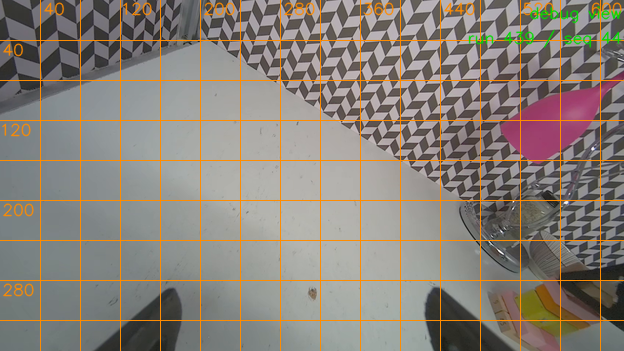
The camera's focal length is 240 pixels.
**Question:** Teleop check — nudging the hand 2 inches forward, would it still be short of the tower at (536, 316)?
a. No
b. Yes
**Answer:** b. Yes

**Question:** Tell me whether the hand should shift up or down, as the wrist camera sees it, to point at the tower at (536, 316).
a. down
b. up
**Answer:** a. down

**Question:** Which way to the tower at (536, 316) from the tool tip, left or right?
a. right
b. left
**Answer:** a. right

